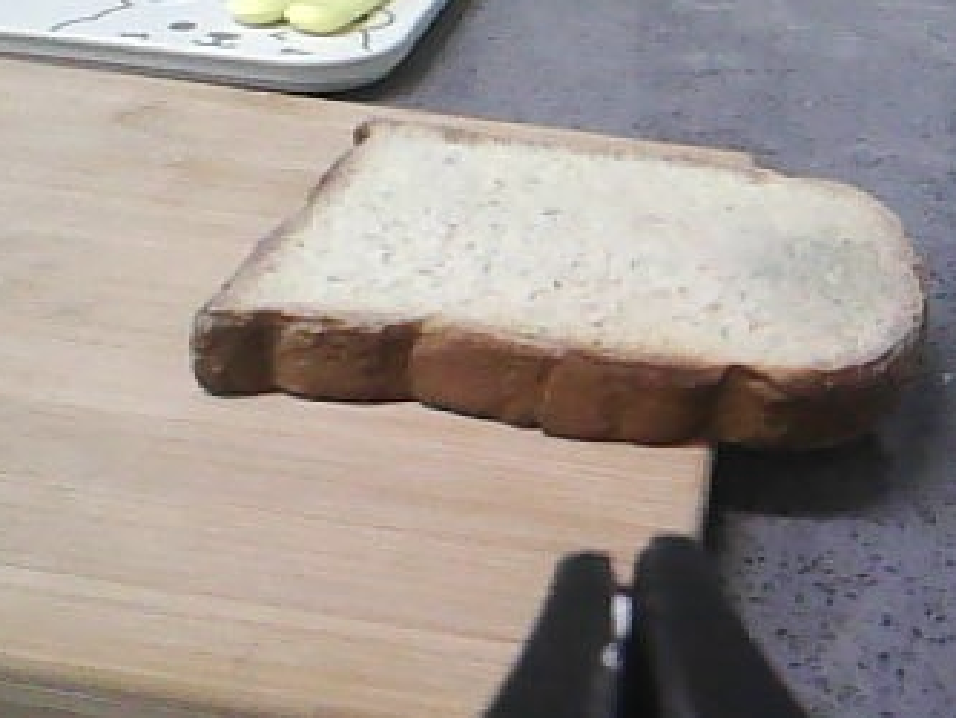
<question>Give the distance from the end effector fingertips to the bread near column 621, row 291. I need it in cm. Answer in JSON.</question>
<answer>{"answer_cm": 17.3}</answer>
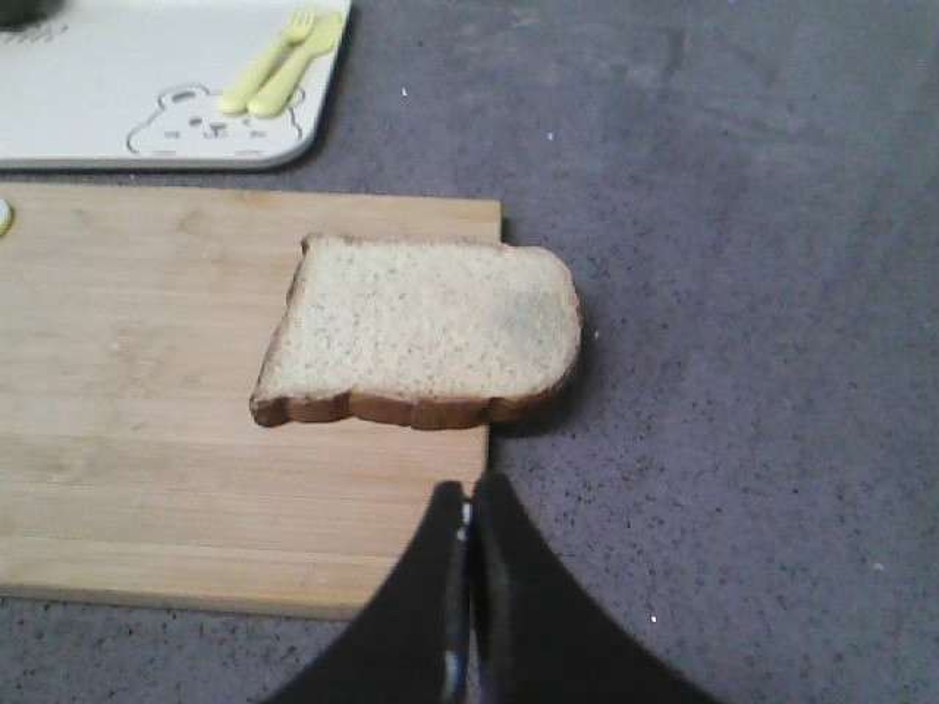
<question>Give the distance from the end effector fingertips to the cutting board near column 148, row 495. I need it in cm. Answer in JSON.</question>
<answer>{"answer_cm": 21.9}</answer>
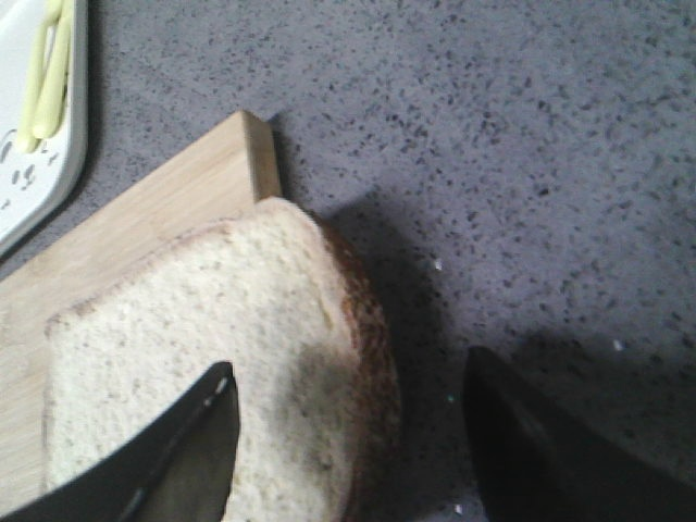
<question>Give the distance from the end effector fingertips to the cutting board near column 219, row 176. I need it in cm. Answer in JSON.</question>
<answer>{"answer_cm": 11.9}</answer>
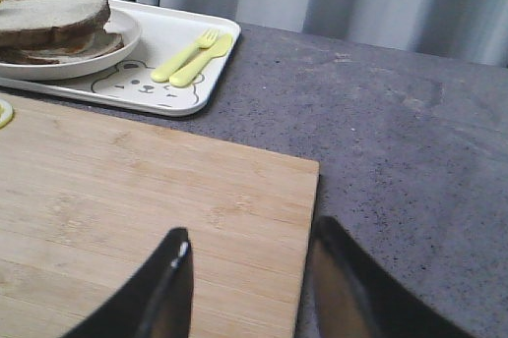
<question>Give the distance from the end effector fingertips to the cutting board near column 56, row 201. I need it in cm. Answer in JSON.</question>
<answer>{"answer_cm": 27.2}</answer>
